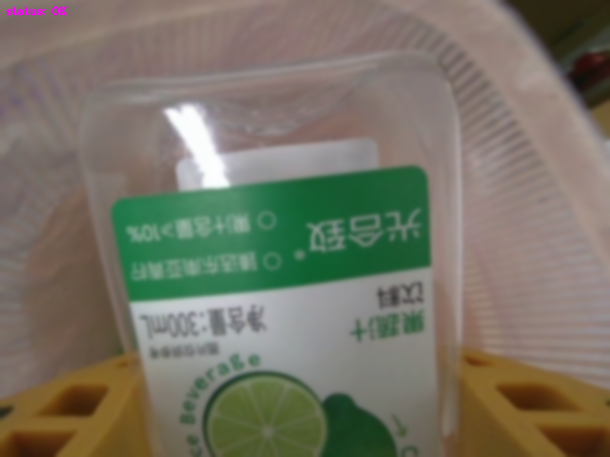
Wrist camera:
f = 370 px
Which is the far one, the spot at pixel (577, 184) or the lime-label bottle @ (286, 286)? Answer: Measured from the camera, the farther of the spot at pixel (577, 184) and the lime-label bottle @ (286, 286) is the spot at pixel (577, 184).
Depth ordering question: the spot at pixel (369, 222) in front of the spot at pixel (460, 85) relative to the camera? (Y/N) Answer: Y
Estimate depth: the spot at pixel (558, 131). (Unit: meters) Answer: The distance from the camera to the spot at pixel (558, 131) is 0.157 m.
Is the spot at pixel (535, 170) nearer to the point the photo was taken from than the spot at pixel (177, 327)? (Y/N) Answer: N
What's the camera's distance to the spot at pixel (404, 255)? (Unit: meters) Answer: In this image, the depth of the spot at pixel (404, 255) is roughly 0.062 m.
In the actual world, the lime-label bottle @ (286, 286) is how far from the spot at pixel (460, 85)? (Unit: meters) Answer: The straight-line distance between the lime-label bottle @ (286, 286) and the spot at pixel (460, 85) is 0.153 m.
